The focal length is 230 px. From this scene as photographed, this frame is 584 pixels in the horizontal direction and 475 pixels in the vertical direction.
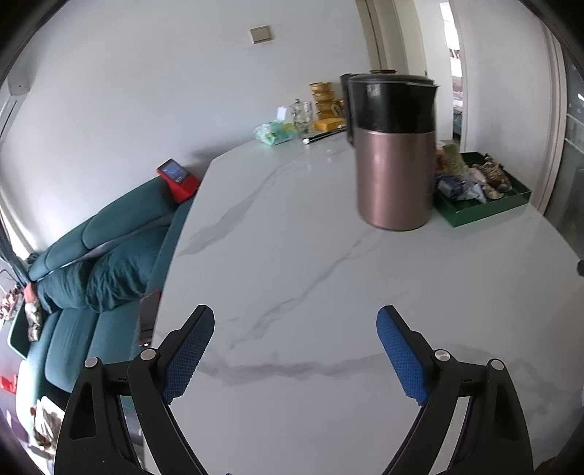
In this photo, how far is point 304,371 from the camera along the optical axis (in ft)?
0.728

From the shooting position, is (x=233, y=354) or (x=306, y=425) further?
(x=233, y=354)

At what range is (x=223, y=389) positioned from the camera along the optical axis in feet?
0.718

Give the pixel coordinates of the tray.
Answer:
[485,210]

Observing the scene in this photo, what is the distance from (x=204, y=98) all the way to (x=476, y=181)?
3.520 ft

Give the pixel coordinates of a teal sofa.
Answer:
[91,270]

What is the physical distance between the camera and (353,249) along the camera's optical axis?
0.337 metres

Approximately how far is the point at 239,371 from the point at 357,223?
11.69 inches

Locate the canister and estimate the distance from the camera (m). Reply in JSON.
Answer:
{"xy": [396, 157], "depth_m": 0.264}

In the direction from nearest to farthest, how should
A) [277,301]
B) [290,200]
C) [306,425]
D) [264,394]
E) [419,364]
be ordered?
[419,364], [306,425], [264,394], [277,301], [290,200]

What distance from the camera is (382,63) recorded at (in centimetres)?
166.3

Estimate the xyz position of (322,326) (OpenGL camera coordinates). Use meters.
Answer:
(0.036, -0.097, -0.258)

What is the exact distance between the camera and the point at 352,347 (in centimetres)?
23.0

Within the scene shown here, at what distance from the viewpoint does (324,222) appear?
0.397 m

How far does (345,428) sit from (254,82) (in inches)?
44.86

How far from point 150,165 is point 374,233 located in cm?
117.8

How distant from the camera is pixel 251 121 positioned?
0.929 metres

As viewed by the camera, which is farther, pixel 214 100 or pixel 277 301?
pixel 214 100

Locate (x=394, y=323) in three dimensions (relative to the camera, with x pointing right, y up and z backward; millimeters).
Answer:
(46, -35, -90)

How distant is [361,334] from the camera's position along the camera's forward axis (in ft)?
0.782
